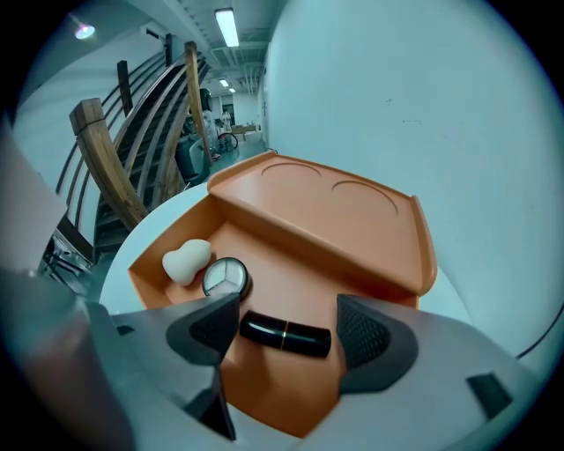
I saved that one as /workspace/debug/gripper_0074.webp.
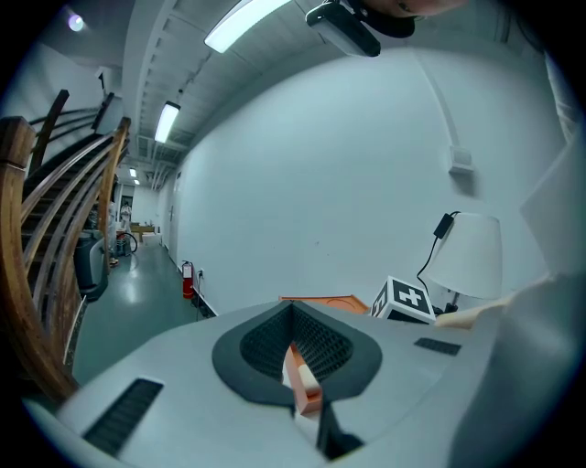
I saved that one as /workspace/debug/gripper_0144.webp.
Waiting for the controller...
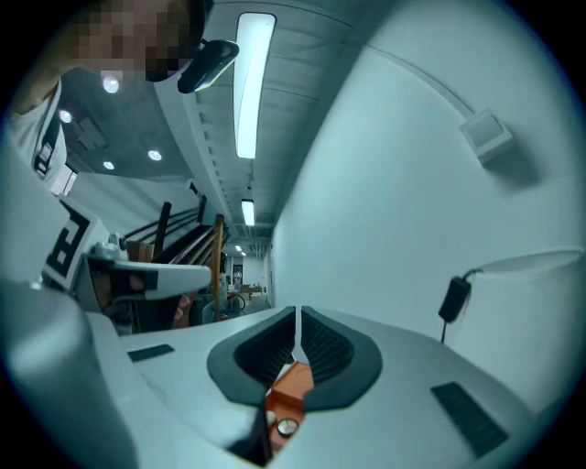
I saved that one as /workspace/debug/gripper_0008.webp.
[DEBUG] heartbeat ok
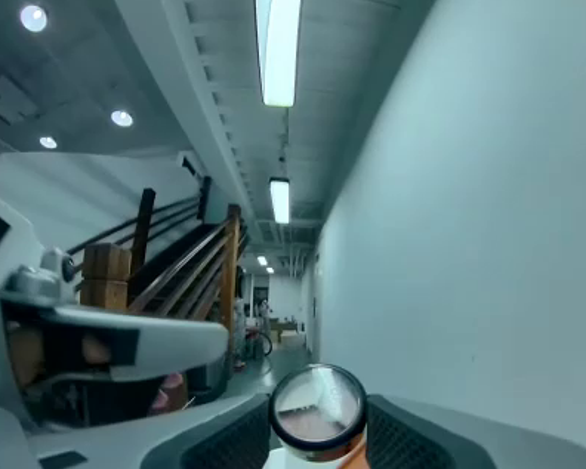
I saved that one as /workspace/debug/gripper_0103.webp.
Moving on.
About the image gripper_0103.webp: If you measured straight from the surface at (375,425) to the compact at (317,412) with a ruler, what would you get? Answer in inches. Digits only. 1.1
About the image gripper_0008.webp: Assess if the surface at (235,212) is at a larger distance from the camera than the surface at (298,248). Yes.
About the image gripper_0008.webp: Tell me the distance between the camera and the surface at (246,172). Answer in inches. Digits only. 75.8
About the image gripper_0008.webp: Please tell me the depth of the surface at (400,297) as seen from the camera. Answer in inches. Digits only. 12.6
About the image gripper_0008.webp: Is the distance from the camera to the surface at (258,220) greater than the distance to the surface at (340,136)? Yes.
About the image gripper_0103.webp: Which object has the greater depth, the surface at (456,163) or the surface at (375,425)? surface at (456,163)
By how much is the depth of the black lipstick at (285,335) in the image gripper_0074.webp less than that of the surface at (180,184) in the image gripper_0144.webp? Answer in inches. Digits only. 78.1
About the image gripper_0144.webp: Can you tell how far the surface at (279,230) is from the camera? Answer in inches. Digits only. 27.5
